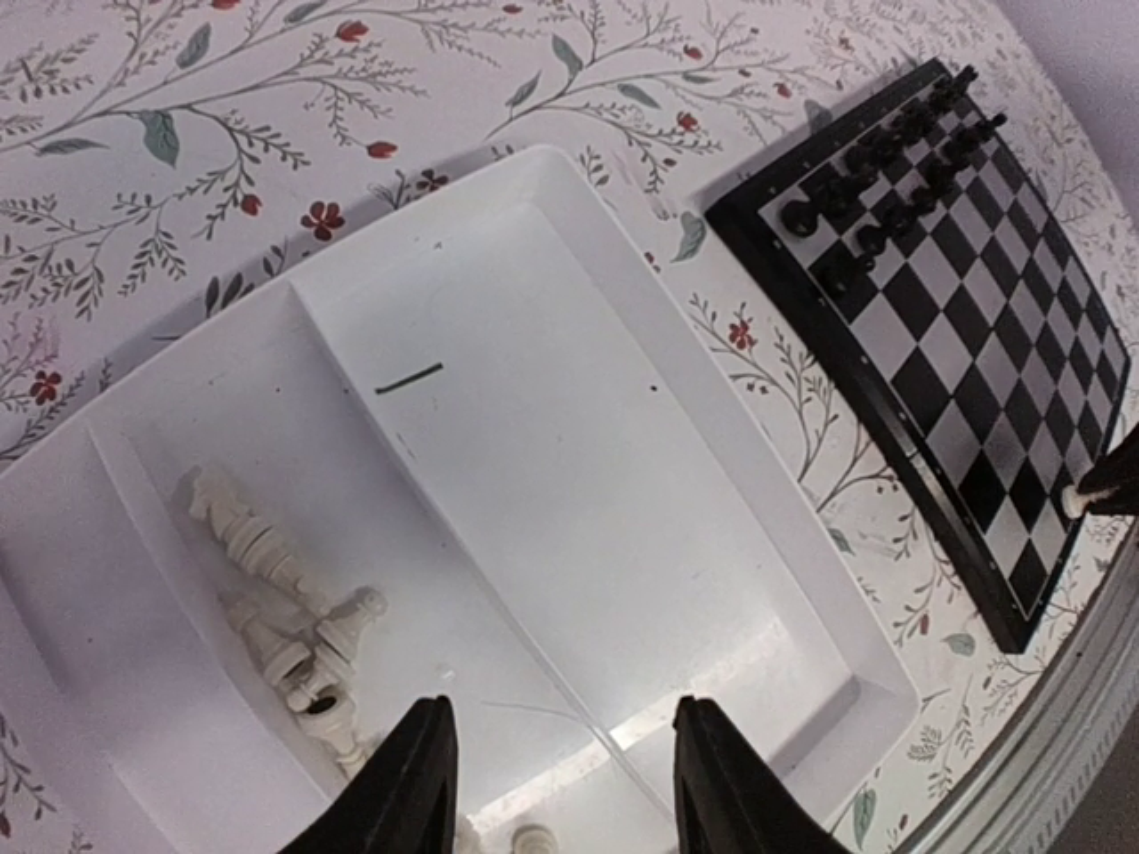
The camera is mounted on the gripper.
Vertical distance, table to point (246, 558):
1.5 centimetres
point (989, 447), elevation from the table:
1.7 centimetres
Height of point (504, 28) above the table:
0.0 centimetres
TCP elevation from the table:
11.0 centimetres
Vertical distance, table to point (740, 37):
0.0 centimetres
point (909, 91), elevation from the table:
1.7 centimetres
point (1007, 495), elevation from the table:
1.6 centimetres
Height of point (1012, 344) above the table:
1.7 centimetres
